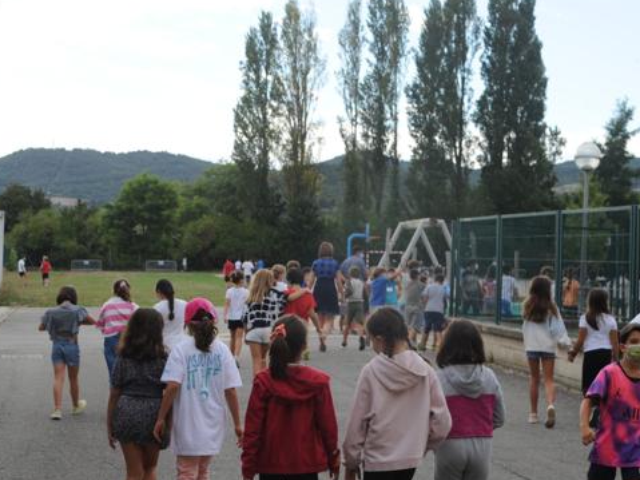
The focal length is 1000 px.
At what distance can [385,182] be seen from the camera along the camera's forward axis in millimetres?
67219

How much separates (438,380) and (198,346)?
1594 millimetres

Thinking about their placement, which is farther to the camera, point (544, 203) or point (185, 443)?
point (544, 203)

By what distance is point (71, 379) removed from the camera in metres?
11.5

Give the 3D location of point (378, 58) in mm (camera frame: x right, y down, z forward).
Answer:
(3912, -12104, 66882)

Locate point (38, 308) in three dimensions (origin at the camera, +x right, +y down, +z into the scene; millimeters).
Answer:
(-9422, 2278, 33235)

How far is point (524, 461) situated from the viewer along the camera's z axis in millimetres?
9109

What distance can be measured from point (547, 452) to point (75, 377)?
532 centimetres

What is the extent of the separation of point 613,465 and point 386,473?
184 centimetres

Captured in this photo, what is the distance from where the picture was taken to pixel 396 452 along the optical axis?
5.19 metres

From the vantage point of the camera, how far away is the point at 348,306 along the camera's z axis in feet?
66.4

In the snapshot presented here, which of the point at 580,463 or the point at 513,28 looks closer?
the point at 580,463

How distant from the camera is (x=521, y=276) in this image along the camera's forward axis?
54.0ft

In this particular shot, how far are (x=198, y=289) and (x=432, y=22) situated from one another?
2330 cm

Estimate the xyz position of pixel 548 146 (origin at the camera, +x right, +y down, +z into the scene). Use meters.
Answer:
(13.65, -5.59, 60.34)

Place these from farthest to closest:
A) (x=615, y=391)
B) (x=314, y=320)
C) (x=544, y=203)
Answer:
(x=544, y=203)
(x=314, y=320)
(x=615, y=391)

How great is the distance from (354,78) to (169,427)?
62536mm

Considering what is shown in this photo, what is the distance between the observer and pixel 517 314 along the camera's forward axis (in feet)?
55.7

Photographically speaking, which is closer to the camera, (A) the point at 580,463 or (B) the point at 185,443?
(B) the point at 185,443

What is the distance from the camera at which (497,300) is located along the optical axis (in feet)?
57.0

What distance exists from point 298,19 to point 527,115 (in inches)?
773

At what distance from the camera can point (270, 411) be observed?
5222 millimetres

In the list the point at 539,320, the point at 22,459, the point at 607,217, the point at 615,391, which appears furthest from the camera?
the point at 607,217
